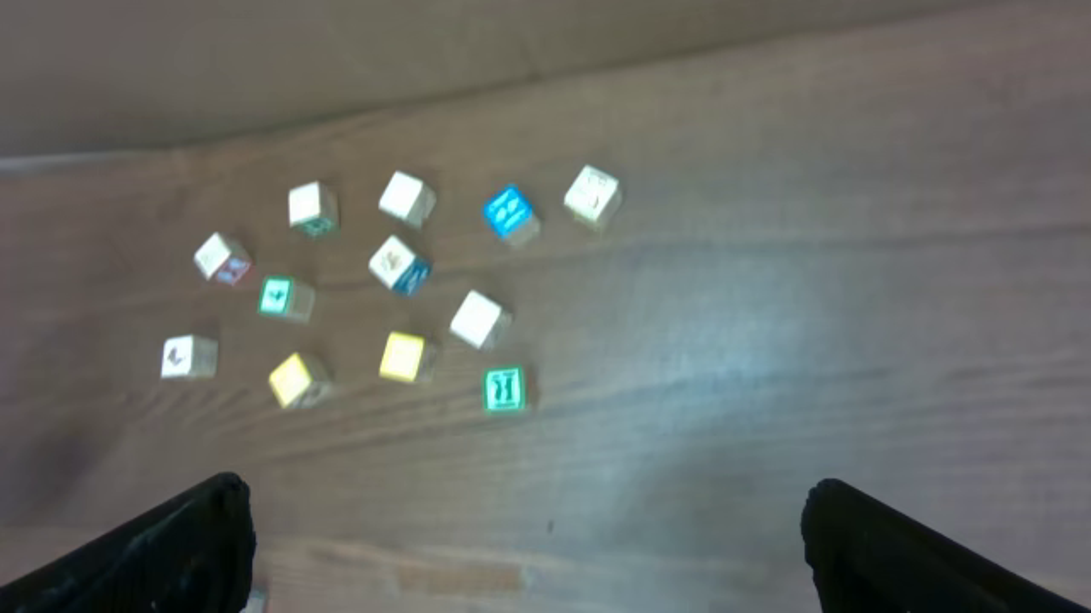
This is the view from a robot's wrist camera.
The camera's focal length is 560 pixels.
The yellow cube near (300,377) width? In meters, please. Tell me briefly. Measured across, the yellow cube near (300,377) comes to 0.040 meters.
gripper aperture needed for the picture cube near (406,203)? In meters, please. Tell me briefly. Edge to edge, the picture cube near (406,203) spans 0.038 meters.
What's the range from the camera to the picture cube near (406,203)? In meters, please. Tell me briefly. In camera coordinates, the picture cube near (406,203) has a depth of 0.442 meters.
